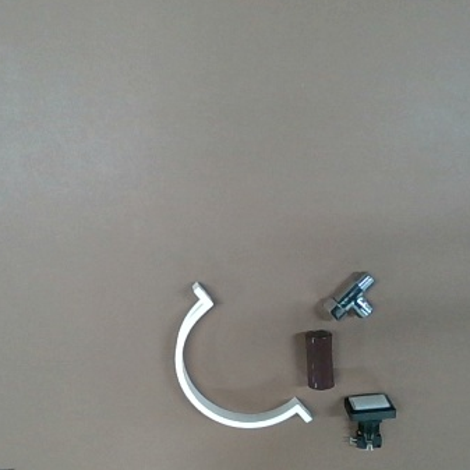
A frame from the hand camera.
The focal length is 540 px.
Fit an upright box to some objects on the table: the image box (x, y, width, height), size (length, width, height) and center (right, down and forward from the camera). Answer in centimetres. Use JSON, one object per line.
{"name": "metal T-shaped connector", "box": [324, 272, 51, 49], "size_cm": [4.7, 4.7, 1.6], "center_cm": [12.5, 6.7, 59.3]}
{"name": "dark brown cylinder", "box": [305, 331, 30, 60], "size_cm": [6.2, 2.9, 2.2], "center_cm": [9.3, 13.7, 59.5]}
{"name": "white curved plastic part", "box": [174, 282, 138, 148], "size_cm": [19.6, 9.4, 2.0], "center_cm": [-1.2, 15.4, 59.3]}

